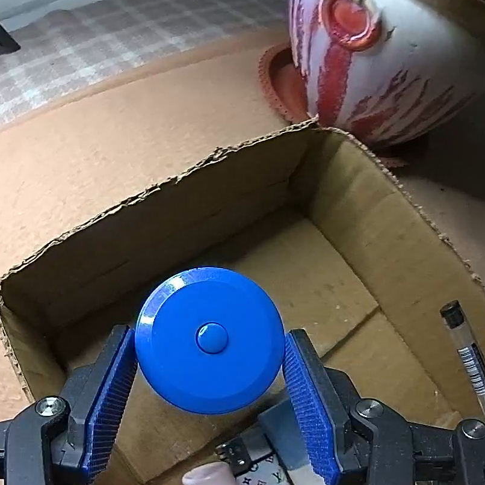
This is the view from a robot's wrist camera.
Question: in the frame, does the blue disc seen at <209, 336> sit left or right of the cardboard box seen at <296, 209>?
[1] left
[2] right
Answer: 1

Question: If the robot picked up the blue disc seen at <209, 336>, which way would it have to carry it in the image to reach the cardboard box seen at <296, 209>, down or up?
[1] down
[2] up
Answer: 2

Question: Compared with 2 cm, is the blue disc seen at <209, 336> narrower?
[1] No
[2] Yes
Answer: 1

Question: If the gripper picked up the blue disc seen at <209, 336>, would it bring it closer to the camera or farther from the camera to place it at the cardboard box seen at <296, 209>?
[1] farther
[2] closer
Answer: 1

